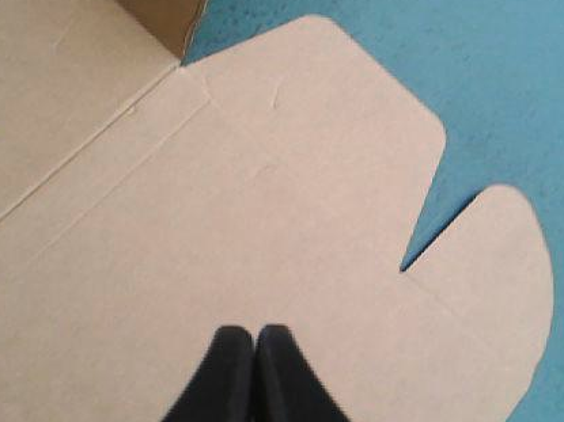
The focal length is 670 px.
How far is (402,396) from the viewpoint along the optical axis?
1.274 feet

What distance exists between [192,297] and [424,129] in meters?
0.184

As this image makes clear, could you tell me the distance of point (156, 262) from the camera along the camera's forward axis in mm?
370

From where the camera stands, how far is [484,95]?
0.453 metres

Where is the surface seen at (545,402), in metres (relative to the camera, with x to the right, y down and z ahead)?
(0.154, 0.113, 0.410)

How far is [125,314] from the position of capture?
0.359 m

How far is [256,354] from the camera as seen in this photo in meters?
0.106

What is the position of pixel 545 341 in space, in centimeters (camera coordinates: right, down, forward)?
(15.8, 7.9, 42.0)

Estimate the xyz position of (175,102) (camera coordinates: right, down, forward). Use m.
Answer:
(-0.063, -0.065, 0.395)

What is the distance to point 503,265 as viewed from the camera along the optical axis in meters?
0.425

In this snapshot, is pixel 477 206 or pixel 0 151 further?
pixel 477 206

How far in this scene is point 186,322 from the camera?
36.6 cm

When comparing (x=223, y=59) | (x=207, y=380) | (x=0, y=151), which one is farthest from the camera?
(x=223, y=59)

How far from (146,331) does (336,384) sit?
0.110 metres

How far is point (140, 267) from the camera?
0.367 m

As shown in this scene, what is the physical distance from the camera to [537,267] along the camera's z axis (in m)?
0.431

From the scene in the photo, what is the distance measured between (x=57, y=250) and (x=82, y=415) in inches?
3.43

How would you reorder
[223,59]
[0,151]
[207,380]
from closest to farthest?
[207,380]
[0,151]
[223,59]

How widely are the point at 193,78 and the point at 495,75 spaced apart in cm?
20.4

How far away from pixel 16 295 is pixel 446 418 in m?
0.247

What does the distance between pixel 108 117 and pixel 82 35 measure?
0.173 feet

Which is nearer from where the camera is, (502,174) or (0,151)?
(0,151)

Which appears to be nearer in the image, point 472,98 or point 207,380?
point 207,380
